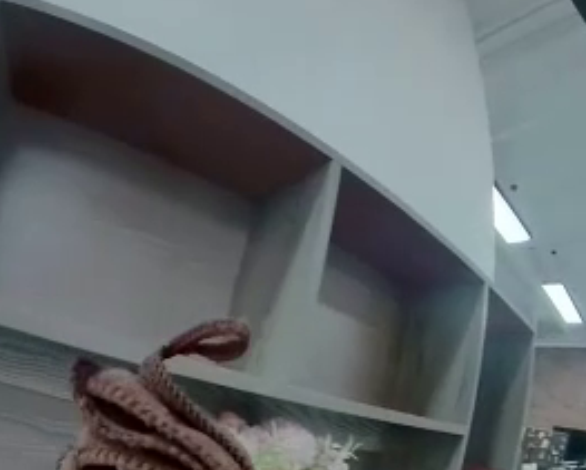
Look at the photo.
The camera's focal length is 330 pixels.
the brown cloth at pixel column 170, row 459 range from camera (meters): 0.08
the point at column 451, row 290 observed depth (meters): 0.51
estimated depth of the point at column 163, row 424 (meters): 0.08
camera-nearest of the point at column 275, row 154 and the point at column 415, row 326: point at column 275, row 154
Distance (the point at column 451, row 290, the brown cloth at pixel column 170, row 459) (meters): 0.51
